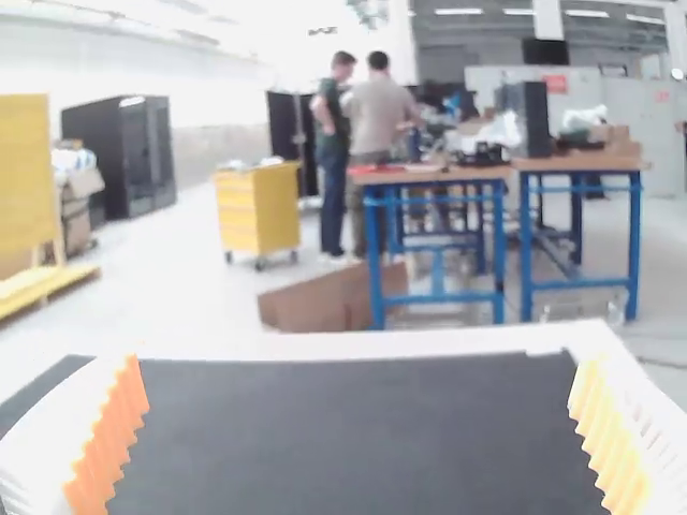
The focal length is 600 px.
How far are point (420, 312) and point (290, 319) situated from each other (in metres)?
0.95

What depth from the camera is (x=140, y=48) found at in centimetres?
683.0

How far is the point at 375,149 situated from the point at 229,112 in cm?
516.2

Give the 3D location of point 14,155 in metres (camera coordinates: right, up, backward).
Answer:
(-2.637, 0.903, -3.824)

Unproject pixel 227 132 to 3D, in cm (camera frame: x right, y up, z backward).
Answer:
(-185.4, 205.3, -845.6)

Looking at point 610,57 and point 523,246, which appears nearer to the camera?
point 523,246

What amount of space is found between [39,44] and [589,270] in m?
5.86

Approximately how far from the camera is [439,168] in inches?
112.69

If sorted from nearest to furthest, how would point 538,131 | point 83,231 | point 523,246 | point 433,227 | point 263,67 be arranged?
point 538,131
point 523,246
point 433,227
point 83,231
point 263,67

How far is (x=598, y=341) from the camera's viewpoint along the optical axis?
39.33 inches

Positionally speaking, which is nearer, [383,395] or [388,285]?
[383,395]

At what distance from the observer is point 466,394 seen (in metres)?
0.85

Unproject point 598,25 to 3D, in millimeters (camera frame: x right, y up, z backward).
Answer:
(3271, 3257, -6555)

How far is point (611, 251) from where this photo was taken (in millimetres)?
4599

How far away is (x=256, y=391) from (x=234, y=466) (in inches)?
9.03

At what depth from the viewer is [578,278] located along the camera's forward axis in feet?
11.28

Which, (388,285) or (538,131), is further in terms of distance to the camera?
(388,285)

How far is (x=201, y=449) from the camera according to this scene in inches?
28.94

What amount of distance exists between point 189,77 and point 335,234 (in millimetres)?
4517

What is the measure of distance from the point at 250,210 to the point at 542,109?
101.36 inches

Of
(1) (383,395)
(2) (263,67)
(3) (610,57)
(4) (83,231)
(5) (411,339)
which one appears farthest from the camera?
(2) (263,67)

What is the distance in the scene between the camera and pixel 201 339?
117.9 centimetres

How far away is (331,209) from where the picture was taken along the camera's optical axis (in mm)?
4555
